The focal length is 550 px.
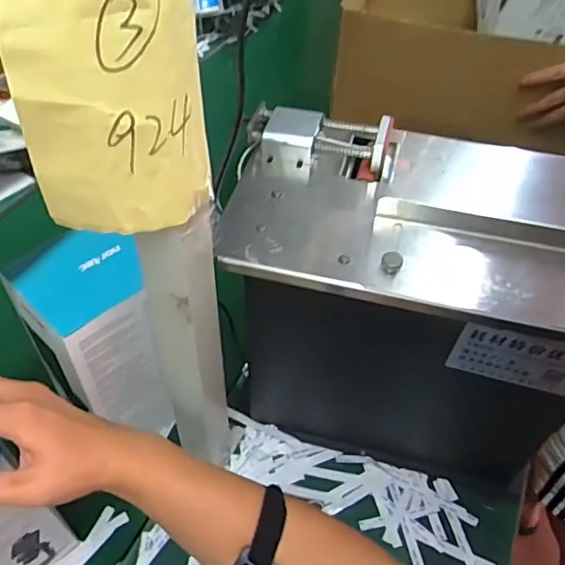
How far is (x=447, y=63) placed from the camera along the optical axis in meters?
0.777

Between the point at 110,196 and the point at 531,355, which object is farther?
the point at 531,355

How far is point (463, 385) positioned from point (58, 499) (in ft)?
1.299

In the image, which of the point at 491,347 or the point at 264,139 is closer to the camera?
the point at 491,347

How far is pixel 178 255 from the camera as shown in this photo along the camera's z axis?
0.361m

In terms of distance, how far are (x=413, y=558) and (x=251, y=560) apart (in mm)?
231

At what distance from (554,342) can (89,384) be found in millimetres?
393

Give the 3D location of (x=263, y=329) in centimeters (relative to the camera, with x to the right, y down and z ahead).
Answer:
(-2.1, 5.2, 60.2)

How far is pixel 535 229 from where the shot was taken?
445mm

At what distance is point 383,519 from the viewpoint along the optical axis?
1.890 feet

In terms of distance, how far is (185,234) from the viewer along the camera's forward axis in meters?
0.352

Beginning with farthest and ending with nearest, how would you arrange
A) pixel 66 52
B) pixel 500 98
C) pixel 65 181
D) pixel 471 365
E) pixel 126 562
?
pixel 500 98 → pixel 126 562 → pixel 471 365 → pixel 65 181 → pixel 66 52

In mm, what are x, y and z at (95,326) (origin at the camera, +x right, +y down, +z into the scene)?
(-162, 39, 475)

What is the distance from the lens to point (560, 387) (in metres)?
0.459

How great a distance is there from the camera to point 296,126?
50.5cm

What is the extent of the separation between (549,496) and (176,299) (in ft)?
2.312

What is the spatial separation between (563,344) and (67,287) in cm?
42.5

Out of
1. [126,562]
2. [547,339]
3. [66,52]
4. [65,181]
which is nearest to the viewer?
[66,52]

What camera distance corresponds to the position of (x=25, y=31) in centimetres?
22.7

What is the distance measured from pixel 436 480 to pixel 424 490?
2.0cm

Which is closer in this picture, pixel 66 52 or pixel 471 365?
pixel 66 52

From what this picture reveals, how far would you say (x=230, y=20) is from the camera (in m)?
1.379

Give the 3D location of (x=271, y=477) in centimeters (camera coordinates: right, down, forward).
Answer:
(-1.3, 21.6, 60.7)
